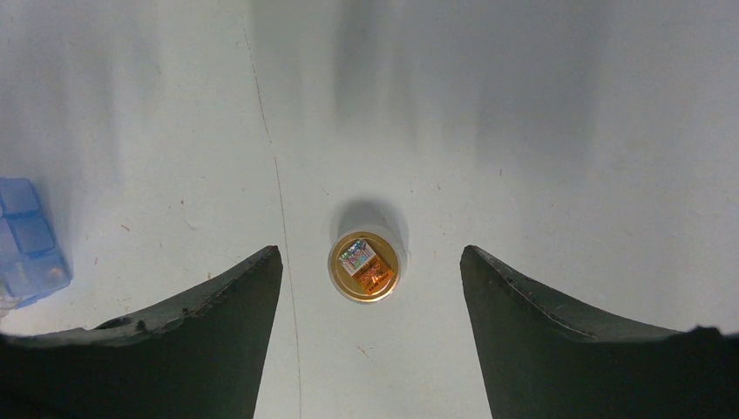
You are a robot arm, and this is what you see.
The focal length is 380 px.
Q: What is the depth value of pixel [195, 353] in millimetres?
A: 78 millimeters
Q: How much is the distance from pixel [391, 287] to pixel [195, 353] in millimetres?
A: 120 millimeters
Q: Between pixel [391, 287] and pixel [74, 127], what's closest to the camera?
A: Pixel [391, 287]
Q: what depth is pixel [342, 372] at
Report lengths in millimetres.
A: 214 millimeters
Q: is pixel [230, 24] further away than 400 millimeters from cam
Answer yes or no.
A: No
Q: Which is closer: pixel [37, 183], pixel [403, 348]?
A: Pixel [403, 348]
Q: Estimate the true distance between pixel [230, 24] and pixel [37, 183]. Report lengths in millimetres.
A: 188 millimeters
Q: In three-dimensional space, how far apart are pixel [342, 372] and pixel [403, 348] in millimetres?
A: 40 millimeters
